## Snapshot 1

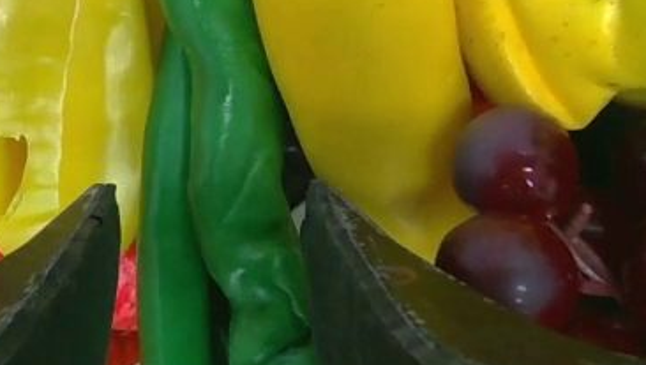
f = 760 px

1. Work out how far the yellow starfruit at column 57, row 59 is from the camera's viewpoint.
158 mm
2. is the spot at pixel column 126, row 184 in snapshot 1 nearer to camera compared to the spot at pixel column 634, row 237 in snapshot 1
no
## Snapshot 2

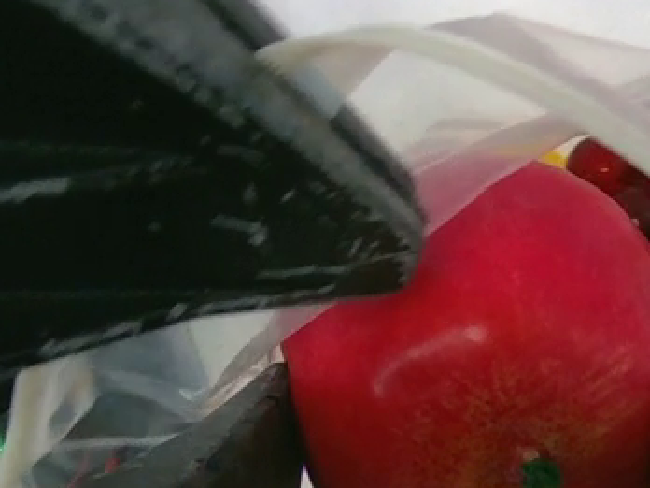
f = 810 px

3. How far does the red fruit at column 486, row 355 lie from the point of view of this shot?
111 mm
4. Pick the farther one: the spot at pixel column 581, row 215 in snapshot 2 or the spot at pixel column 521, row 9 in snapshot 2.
the spot at pixel column 521, row 9 in snapshot 2
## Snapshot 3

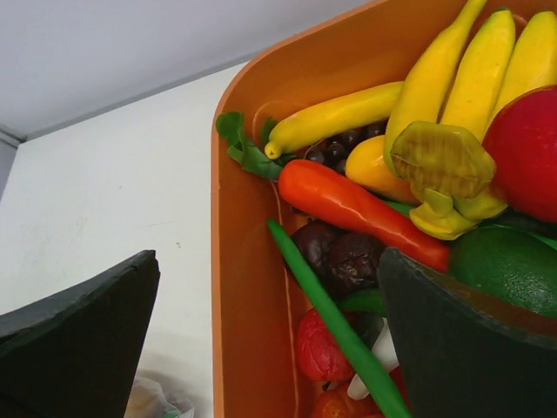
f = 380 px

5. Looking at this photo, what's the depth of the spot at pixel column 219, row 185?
300 mm
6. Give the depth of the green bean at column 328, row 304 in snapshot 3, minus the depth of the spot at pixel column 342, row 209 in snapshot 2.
187 mm
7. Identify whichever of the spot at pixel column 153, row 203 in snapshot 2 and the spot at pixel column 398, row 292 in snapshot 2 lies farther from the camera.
the spot at pixel column 398, row 292 in snapshot 2
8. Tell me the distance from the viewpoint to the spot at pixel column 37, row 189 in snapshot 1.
169 mm
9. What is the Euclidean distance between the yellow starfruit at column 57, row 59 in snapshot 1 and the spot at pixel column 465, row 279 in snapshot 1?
96 mm
